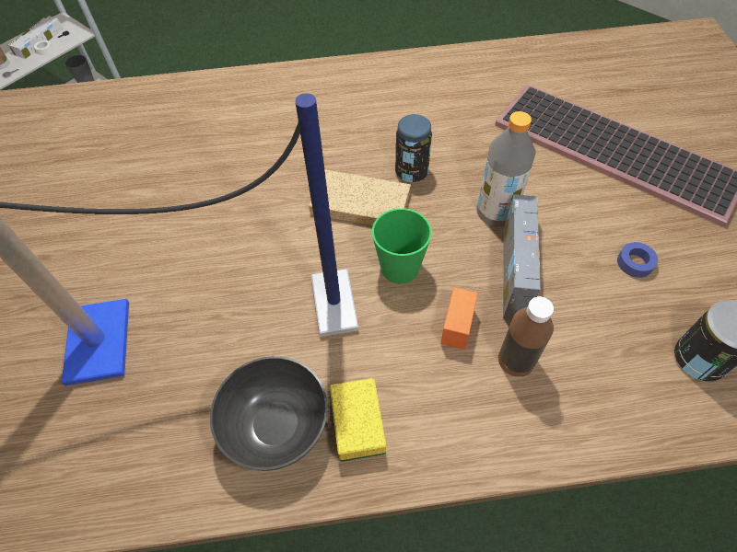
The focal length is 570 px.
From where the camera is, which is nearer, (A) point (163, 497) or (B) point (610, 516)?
(A) point (163, 497)

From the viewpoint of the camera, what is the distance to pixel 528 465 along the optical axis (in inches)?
29.54

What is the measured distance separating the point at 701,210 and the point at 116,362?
96.6 cm

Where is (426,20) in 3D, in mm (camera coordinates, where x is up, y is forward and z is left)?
(1177, 2624, -269)

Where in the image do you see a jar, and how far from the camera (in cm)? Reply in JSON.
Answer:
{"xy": [413, 147], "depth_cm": 94.9}

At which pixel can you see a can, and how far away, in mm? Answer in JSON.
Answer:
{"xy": [710, 343], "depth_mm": 745}

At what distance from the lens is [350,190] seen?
38.94 inches

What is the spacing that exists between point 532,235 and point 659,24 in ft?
2.528

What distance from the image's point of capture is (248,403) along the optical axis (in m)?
0.795

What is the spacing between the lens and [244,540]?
143.8 centimetres

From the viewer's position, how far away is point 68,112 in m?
1.150

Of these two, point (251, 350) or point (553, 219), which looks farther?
point (553, 219)

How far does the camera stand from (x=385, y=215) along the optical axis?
86.7cm

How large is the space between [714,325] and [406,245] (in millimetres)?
443

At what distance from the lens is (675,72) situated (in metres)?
1.177

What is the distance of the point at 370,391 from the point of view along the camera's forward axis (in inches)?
30.44

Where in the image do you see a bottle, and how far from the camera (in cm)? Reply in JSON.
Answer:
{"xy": [527, 338], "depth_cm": 72.7}

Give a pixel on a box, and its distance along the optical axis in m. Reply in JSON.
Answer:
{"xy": [363, 197], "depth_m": 0.980}

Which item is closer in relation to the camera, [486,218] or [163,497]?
[163,497]

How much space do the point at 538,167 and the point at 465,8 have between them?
1.947 metres

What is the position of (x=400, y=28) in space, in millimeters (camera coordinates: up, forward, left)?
(1126, 2594, -145)
